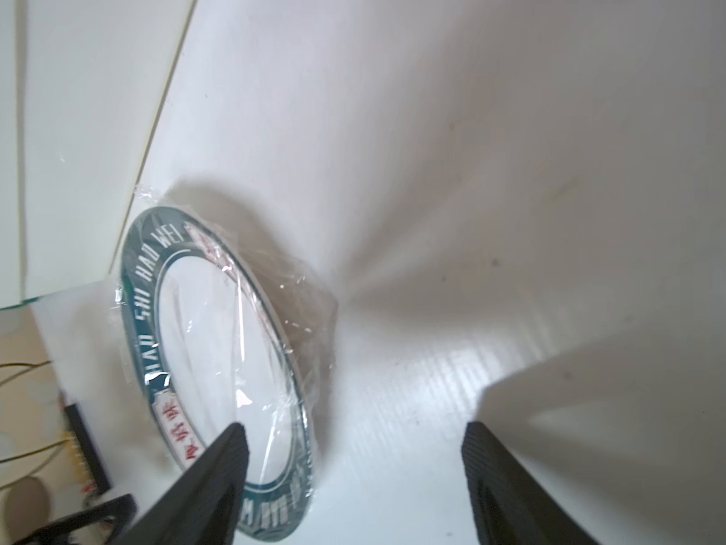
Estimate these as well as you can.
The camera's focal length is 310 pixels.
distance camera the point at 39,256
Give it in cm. 18.7 cm
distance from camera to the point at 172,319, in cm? 19.7 cm
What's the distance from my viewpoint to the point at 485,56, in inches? 3.0 in
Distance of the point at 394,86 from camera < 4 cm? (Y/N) N
